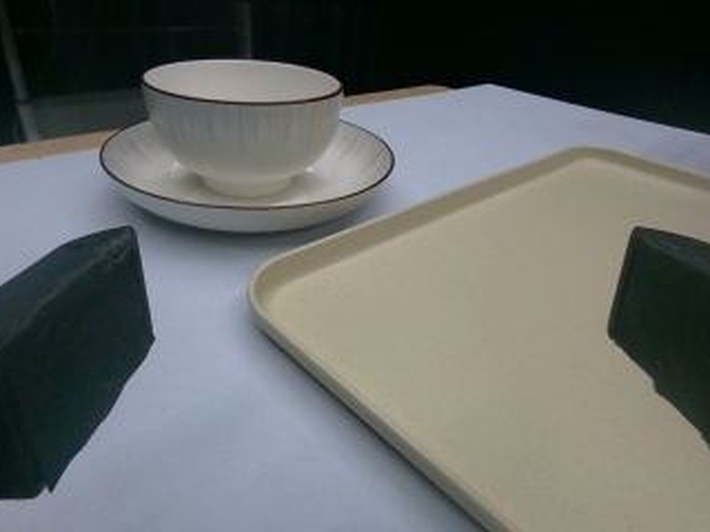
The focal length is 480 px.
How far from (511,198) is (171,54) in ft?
5.348

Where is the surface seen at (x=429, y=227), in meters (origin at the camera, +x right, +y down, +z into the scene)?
(0.045, -0.024, 0.296)

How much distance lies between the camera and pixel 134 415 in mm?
162

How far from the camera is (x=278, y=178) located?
0.923 feet

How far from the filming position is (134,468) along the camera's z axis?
0.477 feet

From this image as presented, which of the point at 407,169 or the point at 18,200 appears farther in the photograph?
the point at 407,169

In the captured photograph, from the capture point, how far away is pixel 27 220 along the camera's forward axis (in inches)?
10.54

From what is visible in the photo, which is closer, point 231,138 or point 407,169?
point 231,138

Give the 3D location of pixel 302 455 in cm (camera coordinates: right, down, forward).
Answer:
(-1.7, 6.1, 15.4)

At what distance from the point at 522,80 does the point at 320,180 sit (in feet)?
3.038

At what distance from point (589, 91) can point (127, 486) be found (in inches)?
40.91

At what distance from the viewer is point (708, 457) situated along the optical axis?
0.165 meters

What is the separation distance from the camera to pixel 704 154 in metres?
0.489

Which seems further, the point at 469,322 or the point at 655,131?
the point at 655,131

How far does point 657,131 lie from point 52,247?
60.5 centimetres

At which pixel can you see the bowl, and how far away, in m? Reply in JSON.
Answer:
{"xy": [240, 123], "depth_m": 0.243}

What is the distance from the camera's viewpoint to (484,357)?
0.199 metres

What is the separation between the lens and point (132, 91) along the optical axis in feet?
5.243
